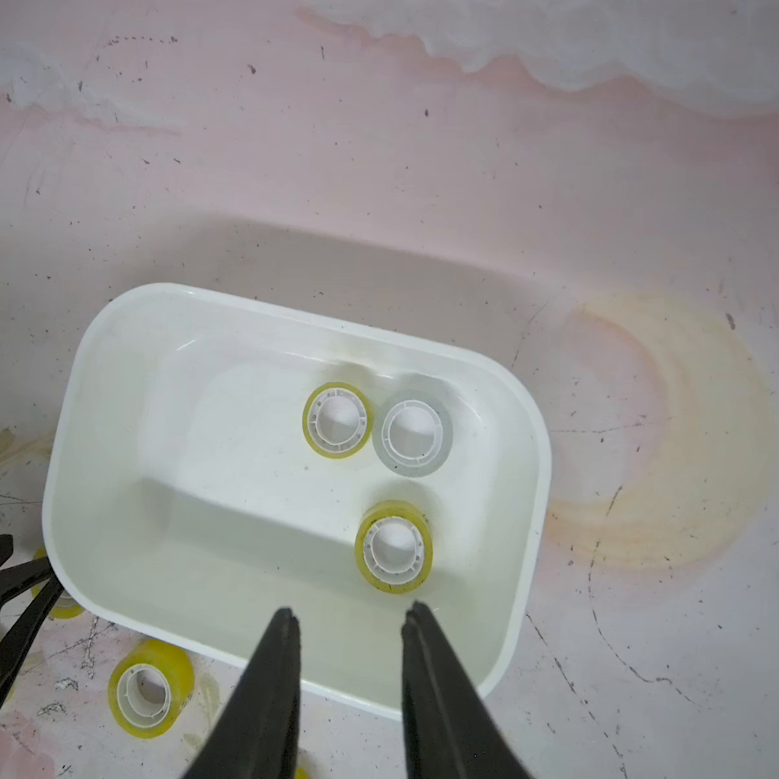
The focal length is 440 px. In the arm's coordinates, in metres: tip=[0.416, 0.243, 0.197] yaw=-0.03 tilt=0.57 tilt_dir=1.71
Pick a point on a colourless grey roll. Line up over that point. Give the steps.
Colourless grey roll: pixel (413, 434)
Spot straight below the gripper: (378, 501)
Gap right in the picture ≈ 0.020 m
Gap up in the picture ≈ 0.038 m
Picture right, in the arm's axes = (cos(yaw), sin(yaw)) = (cos(-0.03), sin(-0.03)) = (1.000, -0.030)
Picture up, in the arm's axes = (-sin(yaw), cos(yaw)) = (0.030, 1.000)
Move = gap right × picture right + gap up × picture up = 0.020 × (1.000, -0.030) + 0.038 × (0.030, 1.000) = (0.021, 0.037) m
New position = tip + move = (0.416, 0.243) + (0.021, 0.037) = (0.437, 0.280) m
Length of the move = √(0.021² + 0.037²) = 0.043 m
Lined up before the move (within 0.02 m)? 0.043 ≥ 0.02, so no
